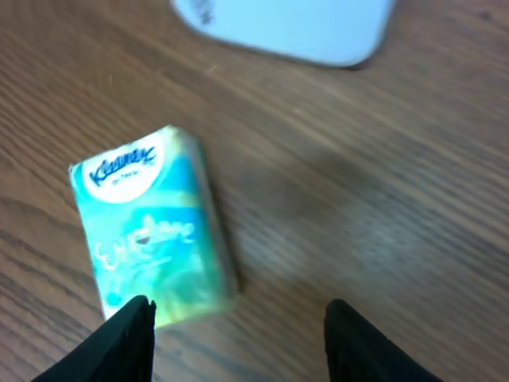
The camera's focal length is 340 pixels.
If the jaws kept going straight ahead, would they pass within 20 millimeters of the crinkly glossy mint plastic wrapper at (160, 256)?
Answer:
No.
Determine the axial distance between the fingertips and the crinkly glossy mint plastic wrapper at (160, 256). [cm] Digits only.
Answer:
3.6
